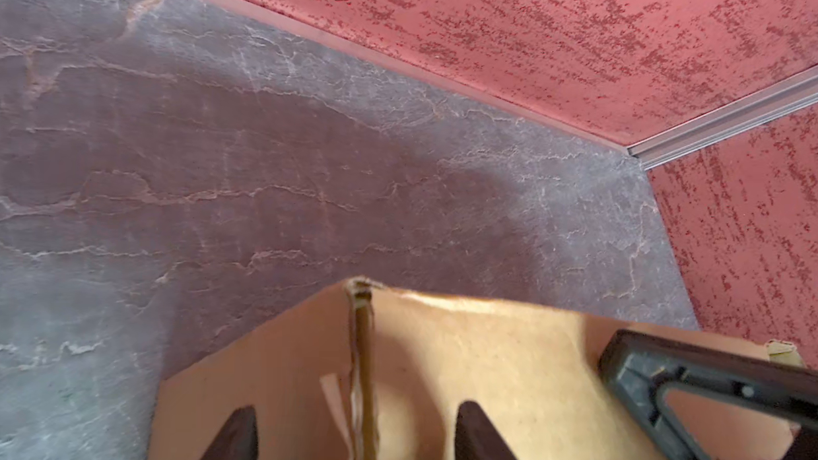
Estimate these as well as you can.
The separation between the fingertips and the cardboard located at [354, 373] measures 1.1 centimeters.
